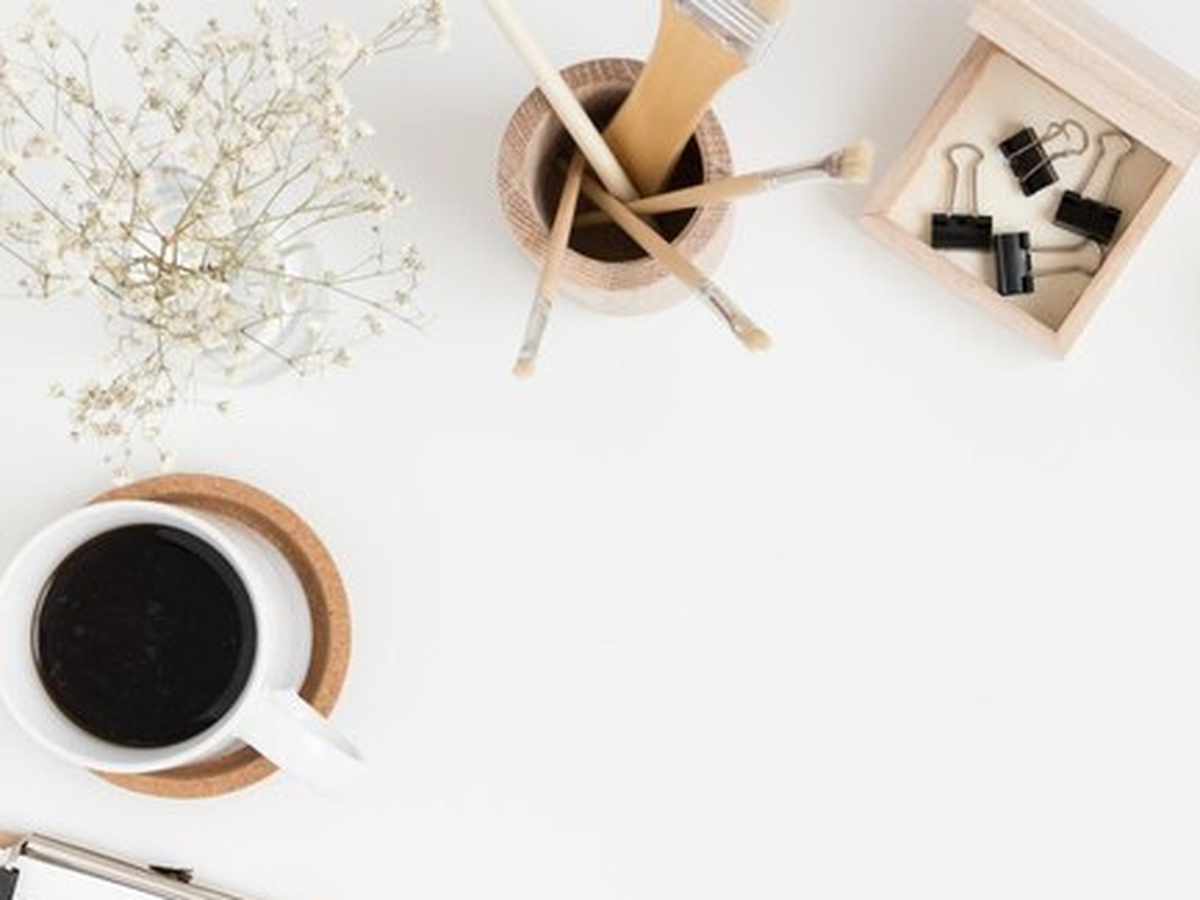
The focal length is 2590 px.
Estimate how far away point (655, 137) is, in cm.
76.0
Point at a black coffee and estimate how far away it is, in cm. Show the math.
Location: (145, 638)
Opposite edges: (103, 740), (187, 533)
Size in the image = sqrt((187 - 103)^2 + (740 - 533)^2) = 223 px
Real size: about 6.9 cm
Depth = focal length * real size / size in the image = 2590 * 6.9 / 223 = 80.1 cm
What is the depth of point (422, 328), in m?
0.844
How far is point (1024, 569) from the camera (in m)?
0.858
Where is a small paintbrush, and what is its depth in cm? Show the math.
Location: (755, 184)
Opposite edges: (577, 222), (871, 159)
Size in the image = sqrt((871 - 577)^2 + (222 - 159)^2) = 301 px
Real size: about 8.0 cm
Depth = focal length * real size / size in the image = 2590 * 8.0 / 301 = 68.8 cm
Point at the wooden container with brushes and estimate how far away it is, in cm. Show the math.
Location: (605, 245)
Opposite edges: (525, 101), (691, 294)
Size in the image = sqrt((691 - 525)^2 + (294 - 101)^2) = 255 px
Real size: about 7.6 cm
Depth = focal length * real size / size in the image = 2590 * 7.6 / 255 = 77.2 cm
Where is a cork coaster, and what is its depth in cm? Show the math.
Location: (317, 599)
Opposite edges: (242, 787), (261, 494)
Size in the image = sqrt((261 - 242)^2 + (787 - 494)^2) = 294 px
Real size: about 9.4 cm
Depth = focal length * real size / size in the image = 2590 * 9.4 / 294 = 82.8 cm
